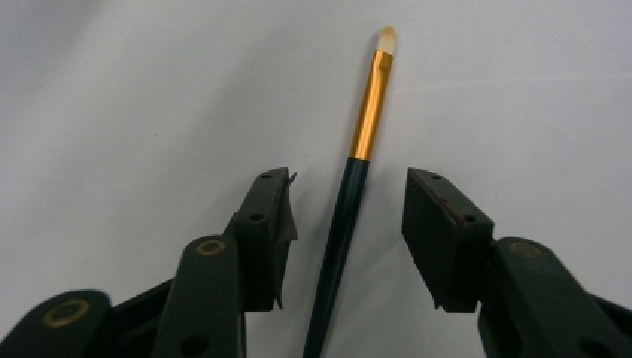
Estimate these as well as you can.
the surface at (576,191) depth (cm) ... 11
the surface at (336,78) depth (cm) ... 11
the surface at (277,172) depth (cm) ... 11
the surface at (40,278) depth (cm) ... 12
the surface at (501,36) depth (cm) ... 11
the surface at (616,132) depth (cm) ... 11
